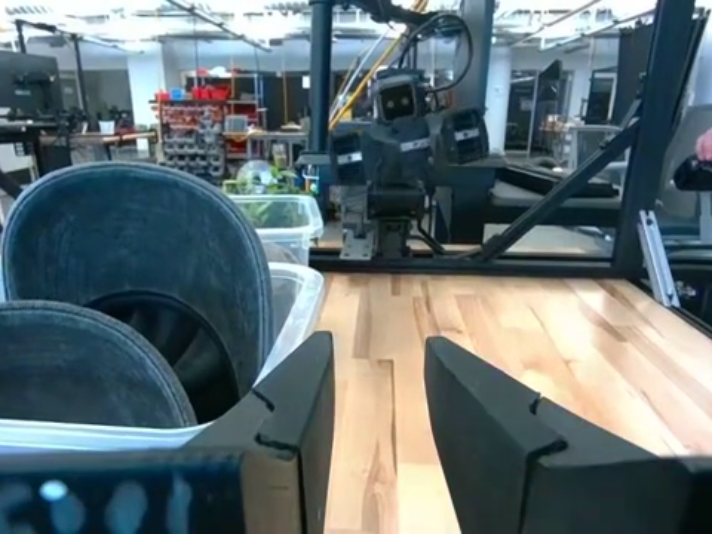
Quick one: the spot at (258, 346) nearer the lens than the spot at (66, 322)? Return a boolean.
false

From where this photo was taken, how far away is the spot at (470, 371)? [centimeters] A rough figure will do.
9 centimetres

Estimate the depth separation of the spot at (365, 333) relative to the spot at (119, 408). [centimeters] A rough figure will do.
31 centimetres

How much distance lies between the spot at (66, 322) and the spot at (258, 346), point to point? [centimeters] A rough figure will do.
7 centimetres

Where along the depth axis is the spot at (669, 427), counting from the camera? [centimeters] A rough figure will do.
37 centimetres

